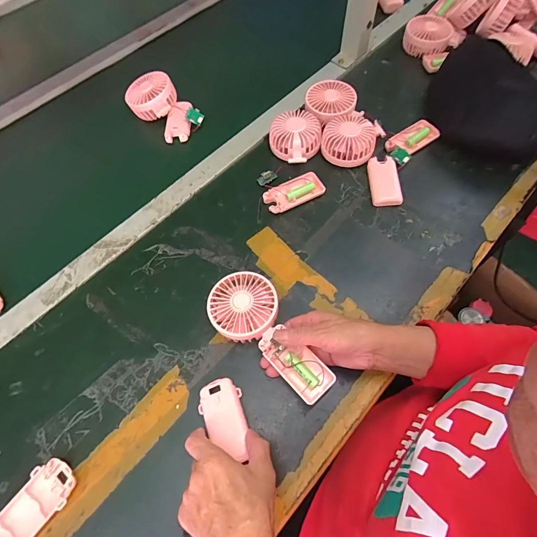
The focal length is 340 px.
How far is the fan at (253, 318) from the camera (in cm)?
42.7
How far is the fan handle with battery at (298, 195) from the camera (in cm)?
55.5
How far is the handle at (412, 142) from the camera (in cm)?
59.0
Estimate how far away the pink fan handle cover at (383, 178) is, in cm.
55.8
